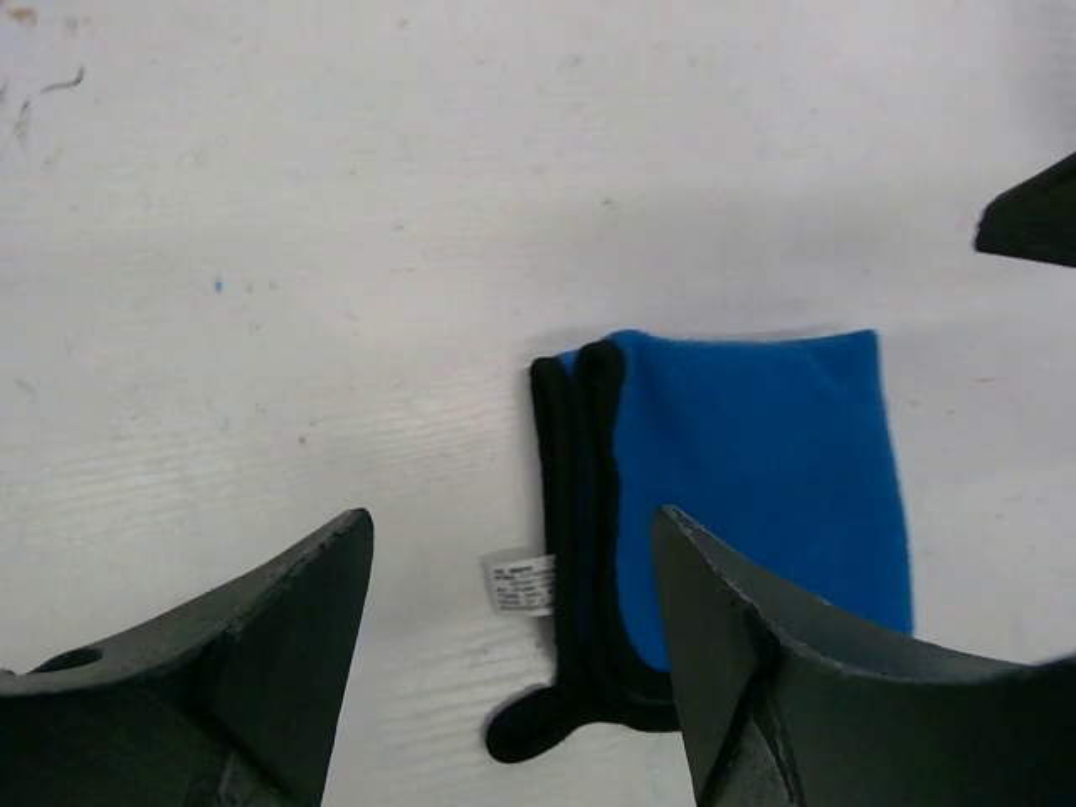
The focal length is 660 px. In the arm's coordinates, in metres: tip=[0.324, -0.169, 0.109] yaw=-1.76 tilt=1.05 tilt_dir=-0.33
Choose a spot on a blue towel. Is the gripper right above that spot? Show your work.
Blue towel: pixel (752, 436)
Spot straight below the gripper: (460, 523)
Offset right in the image ~ 0.108 m
Offset up in the image ~ 0.033 m
Image right, in the arm's axes = (cos(yaw), sin(yaw)) = (cos(-1.76), sin(-1.76)) = (-0.188, -0.982)
Image up, in the arm's axes = (-sin(yaw), cos(yaw)) = (0.982, -0.188)
Move = offset right * image right + offset up * image up = 0.108 * (-0.188, -0.982) + 0.033 * (0.982, -0.188) = (0.012, -0.112) m
New position = tip + move = (0.324, -0.169) + (0.012, -0.112) = (0.336, -0.281) m
Length of the move = sqrt(0.012**2 + (-0.112)**2) = 0.113 m
Lined up (within 0.02 m)? 0.113 >= 0.02, so no
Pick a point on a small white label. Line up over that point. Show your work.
Small white label: pixel (516, 575)
Spot straight below the gripper: (460, 523)
Offset right in the image ~ 0.022 m
Offset up in the image ~ -0.019 m
Image right, in the arm's axes = (cos(yaw), sin(yaw)) = (cos(-1.76), sin(-1.76)) = (-0.188, -0.982)
Image up, in the arm's axes = (-sin(yaw), cos(yaw)) = (0.982, -0.188)
Move = offset right * image right + offset up * image up = 0.022 * (-0.188, -0.982) + (-0.019) * (0.982, -0.188) = (-0.023, -0.018) m
New position = tip + move = (0.324, -0.169) + (-0.023, -0.018) = (0.301, -0.187) m
Length of the move = sqrt((-0.023)**2 + (-0.018)**2) = 0.029 m
Lined up before moving (within 0.02 m)? 0.029 >= 0.02, so no
